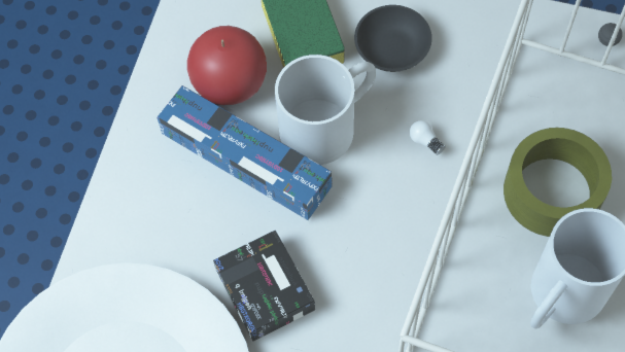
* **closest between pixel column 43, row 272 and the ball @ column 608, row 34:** ball @ column 608, row 34
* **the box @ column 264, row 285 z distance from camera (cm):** 110
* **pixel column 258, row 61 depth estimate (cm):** 117
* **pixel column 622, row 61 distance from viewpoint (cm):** 123
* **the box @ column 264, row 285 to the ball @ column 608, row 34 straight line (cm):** 46
